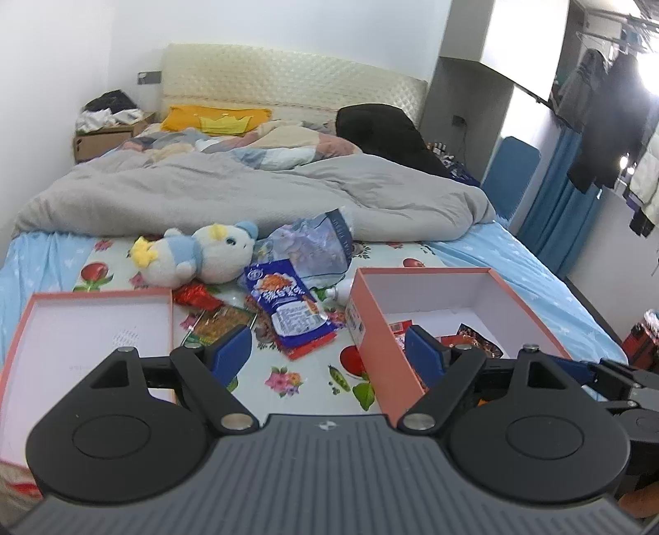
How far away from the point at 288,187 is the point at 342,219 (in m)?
0.318

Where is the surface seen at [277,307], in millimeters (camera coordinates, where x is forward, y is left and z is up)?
(537, 91, -88)

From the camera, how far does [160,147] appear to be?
1078 mm

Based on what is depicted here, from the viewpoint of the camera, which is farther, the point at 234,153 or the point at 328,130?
the point at 328,130

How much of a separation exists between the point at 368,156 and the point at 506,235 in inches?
26.56

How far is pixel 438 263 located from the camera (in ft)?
2.696

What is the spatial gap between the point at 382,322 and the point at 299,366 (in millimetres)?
155

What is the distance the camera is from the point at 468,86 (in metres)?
1.943

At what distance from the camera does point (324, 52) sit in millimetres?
1735

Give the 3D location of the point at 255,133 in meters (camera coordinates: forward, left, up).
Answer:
(1.173, 0.303, 0.512)

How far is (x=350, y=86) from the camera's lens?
1844 mm

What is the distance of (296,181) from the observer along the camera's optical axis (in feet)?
3.114

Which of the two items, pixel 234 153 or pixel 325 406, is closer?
pixel 325 406

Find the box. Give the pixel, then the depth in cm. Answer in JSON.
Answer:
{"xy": [501, 312], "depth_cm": 59.3}

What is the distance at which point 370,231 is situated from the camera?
82.3 cm

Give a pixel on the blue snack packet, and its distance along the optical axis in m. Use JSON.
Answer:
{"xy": [288, 307], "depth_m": 0.547}

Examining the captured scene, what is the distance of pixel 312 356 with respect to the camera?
1.644 ft

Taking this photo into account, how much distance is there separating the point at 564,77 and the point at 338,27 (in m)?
1.749
